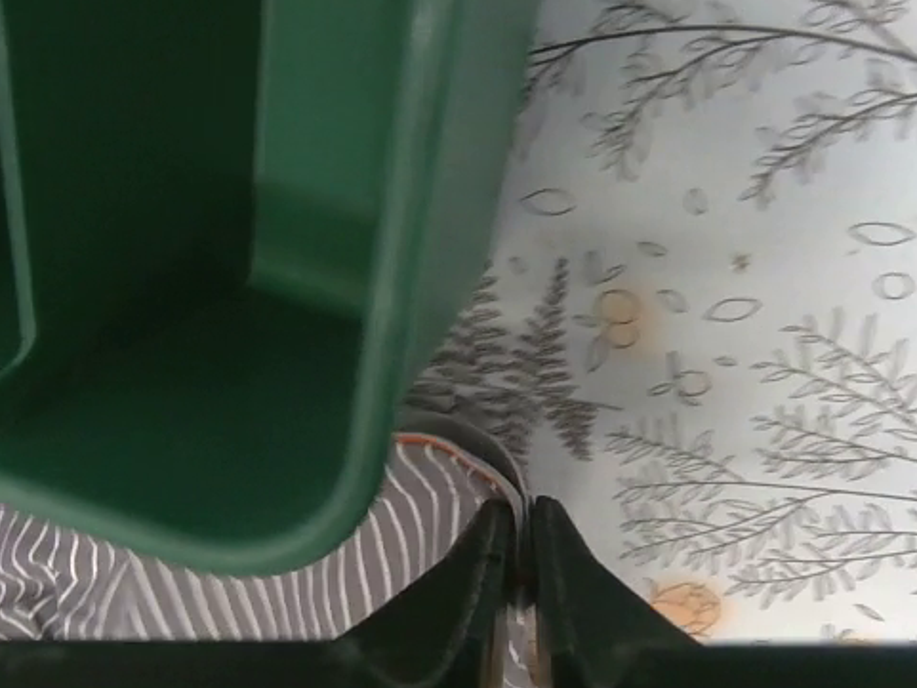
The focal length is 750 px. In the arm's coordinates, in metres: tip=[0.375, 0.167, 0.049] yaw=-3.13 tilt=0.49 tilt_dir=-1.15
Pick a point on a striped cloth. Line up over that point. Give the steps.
Striped cloth: pixel (4, 574)
Where the gripper would land: (555, 438)
Gap right in the image ~ -0.169 m
Gap up in the image ~ -0.058 m
Image right, in the arm's axes = (cos(yaw), sin(yaw)) = (cos(-3.13), sin(-3.13)) = (-1.000, -0.012)
Image up, in the arm's axes = (-sin(yaw), cos(yaw)) = (0.012, -1.000)
Move = gap right * image right + gap up * image up = -0.169 * (-1.000, -0.012) + (-0.058) * (0.012, -1.000) = (0.168, 0.060) m
Goal = tip + move = (0.375, 0.167) + (0.168, 0.060) = (0.543, 0.227) m
Distance to move = sqrt(0.168**2 + 0.060**2) = 0.178 m
Lined up to begin with (within 0.02 m)? 0.178 >= 0.02, so no
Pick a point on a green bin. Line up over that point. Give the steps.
Green bin: pixel (212, 172)
Where the gripper would land: (555, 438)
Gap right in the image ~ -0.066 m
Gap up in the image ~ 0.063 m
Image right, in the arm's axes = (cos(yaw), sin(yaw)) = (cos(-3.13), sin(-3.13)) = (-1.000, -0.012)
Image up, in the arm's axes = (-sin(yaw), cos(yaw)) = (0.012, -1.000)
Move = gap right * image right + gap up * image up = -0.066 * (-1.000, -0.012) + 0.063 * (0.012, -1.000) = (0.067, -0.062) m
Goal = tip + move = (0.375, 0.167) + (0.067, -0.062) = (0.442, 0.105) m
Distance to move = sqrt(0.067**2 + (-0.062)**2) = 0.091 m
Lined up to begin with (within 0.02 m)? 0.091 >= 0.02, so no
